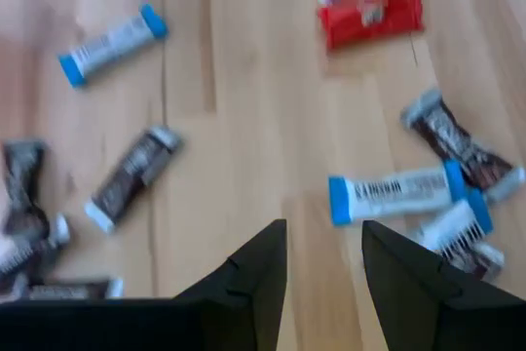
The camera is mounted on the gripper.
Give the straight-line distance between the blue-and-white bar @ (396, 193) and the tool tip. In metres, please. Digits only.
0.12

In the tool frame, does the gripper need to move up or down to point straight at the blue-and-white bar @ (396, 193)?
down

